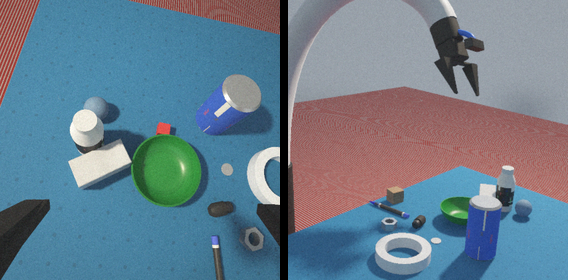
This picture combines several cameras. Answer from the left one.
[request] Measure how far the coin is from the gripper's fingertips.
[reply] Around 355mm.
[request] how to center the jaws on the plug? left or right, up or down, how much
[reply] Right by 107mm, then down by 165mm.
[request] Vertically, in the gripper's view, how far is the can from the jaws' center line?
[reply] Up by 8mm.
